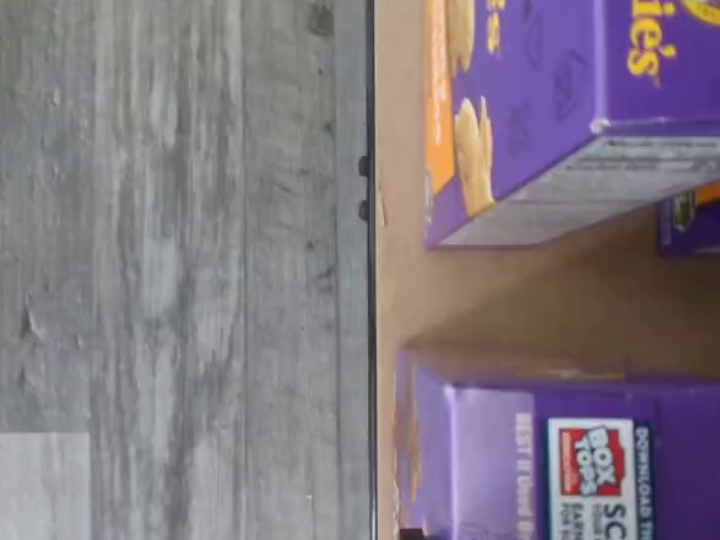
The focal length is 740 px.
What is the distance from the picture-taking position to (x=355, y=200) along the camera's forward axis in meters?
0.387

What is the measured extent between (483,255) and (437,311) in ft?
0.103

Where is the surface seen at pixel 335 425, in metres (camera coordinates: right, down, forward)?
(-0.013, 0.080, 0.379)

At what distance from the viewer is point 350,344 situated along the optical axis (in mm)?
382

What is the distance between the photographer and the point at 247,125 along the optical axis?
385 mm

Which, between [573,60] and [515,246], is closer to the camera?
[573,60]

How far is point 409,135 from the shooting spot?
1.056 ft

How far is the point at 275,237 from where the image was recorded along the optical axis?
383 mm

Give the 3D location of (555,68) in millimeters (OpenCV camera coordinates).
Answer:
(36, -37, 137)

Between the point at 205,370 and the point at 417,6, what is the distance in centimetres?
20.2

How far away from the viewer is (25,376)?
37.1cm

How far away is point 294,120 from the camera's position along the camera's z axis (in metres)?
0.387

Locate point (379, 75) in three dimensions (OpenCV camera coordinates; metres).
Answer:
(0.009, -0.085, 0.324)

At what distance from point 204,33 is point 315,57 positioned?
0.058 meters

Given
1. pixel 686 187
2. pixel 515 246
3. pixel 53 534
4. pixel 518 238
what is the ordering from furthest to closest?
pixel 53 534 → pixel 515 246 → pixel 518 238 → pixel 686 187

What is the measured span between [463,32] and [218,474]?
0.255 m

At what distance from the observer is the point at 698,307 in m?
0.319

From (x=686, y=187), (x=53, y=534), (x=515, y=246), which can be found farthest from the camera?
(x=53, y=534)

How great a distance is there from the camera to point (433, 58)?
272 mm

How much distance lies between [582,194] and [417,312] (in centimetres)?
14.6

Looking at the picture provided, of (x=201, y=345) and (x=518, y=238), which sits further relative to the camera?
(x=201, y=345)

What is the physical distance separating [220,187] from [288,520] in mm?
173
